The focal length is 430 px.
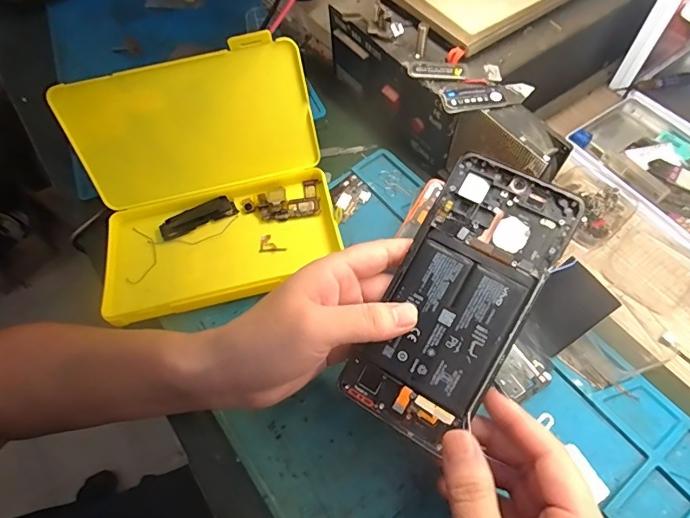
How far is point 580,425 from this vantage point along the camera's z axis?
0.289 m

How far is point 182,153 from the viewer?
0.394 meters

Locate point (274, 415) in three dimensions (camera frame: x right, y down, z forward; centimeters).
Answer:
(-4.9, 10.9, 30.2)

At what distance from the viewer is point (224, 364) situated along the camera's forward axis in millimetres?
231

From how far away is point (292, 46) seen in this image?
338mm

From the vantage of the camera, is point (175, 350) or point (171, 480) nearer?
point (175, 350)

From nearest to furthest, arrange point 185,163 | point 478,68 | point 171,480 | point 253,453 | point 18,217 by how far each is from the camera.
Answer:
1. point 253,453
2. point 478,68
3. point 185,163
4. point 171,480
5. point 18,217

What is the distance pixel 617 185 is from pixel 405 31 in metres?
0.225

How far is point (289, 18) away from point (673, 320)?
49.1 centimetres

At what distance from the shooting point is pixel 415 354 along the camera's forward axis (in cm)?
25.0

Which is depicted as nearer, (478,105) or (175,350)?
(175,350)

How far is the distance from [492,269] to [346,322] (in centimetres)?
9.0

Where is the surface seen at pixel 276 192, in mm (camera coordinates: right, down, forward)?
(-61, -60, 386)

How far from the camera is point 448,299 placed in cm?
25.0

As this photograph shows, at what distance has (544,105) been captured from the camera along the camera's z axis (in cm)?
41.9

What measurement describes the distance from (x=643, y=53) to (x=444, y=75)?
0.203 metres

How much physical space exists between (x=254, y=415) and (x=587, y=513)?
203mm

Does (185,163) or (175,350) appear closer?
(175,350)

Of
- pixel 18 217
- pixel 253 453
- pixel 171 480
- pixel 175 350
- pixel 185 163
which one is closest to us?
pixel 175 350

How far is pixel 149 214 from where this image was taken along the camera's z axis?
390 millimetres

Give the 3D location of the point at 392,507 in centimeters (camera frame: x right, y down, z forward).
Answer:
(3.0, 15.7, 27.3)

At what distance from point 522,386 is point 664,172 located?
0.241 meters

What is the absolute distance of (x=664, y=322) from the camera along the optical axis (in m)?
0.321
